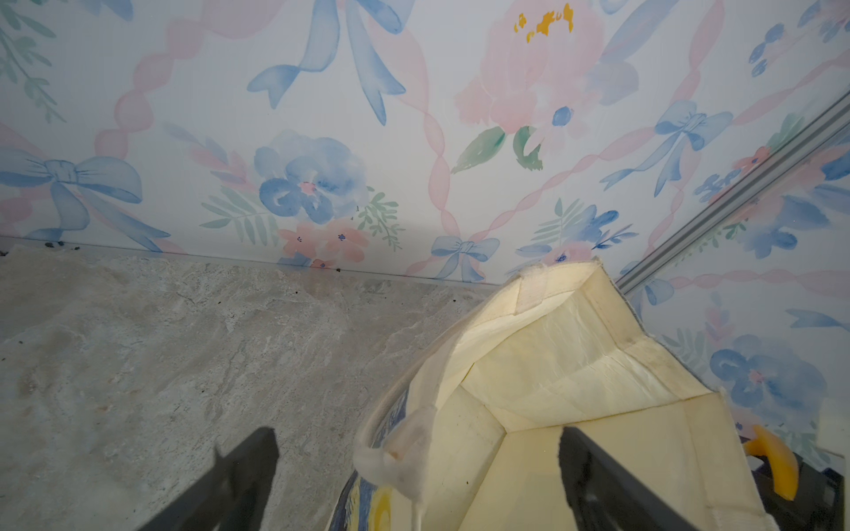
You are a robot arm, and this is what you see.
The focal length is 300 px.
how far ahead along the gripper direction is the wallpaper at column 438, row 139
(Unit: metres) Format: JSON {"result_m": 0.392}
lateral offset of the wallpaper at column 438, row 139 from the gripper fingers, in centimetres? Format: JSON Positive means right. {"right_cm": 2.8}
